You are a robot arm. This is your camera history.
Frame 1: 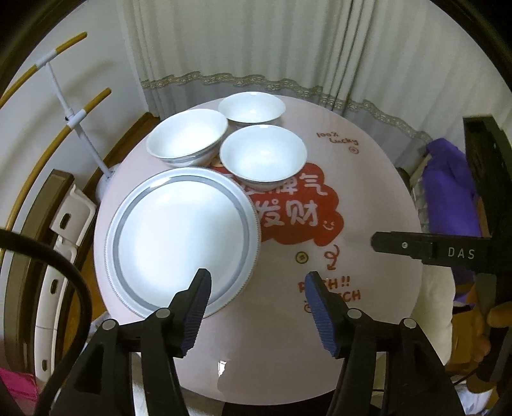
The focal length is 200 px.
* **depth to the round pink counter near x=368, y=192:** 39.3 centimeters
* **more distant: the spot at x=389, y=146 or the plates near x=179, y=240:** the spot at x=389, y=146
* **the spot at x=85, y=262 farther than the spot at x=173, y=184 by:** 66.9 centimeters
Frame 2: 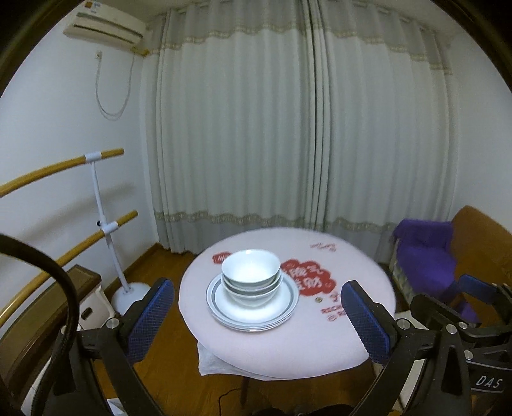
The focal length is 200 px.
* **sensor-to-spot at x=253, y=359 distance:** 32.7 centimeters
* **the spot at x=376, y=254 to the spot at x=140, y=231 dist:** 226.2 centimeters
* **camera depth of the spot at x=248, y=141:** 142.0 centimeters
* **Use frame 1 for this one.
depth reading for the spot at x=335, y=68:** 79.6 centimeters
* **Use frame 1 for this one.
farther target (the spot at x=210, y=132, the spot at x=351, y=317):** the spot at x=210, y=132
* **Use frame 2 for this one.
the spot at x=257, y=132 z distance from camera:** 137.8 centimeters
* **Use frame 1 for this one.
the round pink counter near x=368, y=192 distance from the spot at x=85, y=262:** 154.0 centimeters
